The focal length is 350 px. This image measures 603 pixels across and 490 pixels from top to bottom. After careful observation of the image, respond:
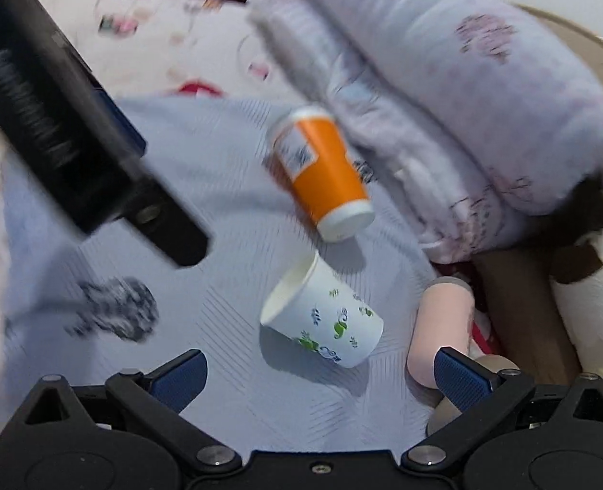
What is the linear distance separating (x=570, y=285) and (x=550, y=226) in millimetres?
163

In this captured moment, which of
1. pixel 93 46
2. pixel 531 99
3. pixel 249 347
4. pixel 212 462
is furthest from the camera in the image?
pixel 93 46

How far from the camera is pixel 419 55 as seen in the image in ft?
1.279

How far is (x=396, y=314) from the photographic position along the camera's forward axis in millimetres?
357

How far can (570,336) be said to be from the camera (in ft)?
1.219

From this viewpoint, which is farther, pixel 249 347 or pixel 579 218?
pixel 579 218

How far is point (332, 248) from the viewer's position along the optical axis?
365 mm

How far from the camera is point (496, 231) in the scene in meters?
0.443

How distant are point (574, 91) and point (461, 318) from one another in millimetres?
282

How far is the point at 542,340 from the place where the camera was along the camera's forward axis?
38.9 centimetres

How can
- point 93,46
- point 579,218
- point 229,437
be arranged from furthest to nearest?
point 579,218
point 93,46
point 229,437

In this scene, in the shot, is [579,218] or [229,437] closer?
[229,437]

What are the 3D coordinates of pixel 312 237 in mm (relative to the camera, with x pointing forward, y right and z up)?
(360, 11, 8)

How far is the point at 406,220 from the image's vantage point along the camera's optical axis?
0.434 meters

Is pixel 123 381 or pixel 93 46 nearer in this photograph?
pixel 123 381

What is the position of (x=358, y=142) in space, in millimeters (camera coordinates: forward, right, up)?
(477, 77, 142)

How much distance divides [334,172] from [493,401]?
0.289 metres

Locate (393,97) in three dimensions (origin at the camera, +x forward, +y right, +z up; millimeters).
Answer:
(463, 127, 210)

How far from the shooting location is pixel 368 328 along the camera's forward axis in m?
0.259

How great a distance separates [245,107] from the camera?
42.7 cm

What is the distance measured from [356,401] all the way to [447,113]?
346 millimetres

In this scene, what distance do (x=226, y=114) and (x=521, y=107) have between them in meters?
0.338

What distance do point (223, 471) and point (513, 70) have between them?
1.392 feet
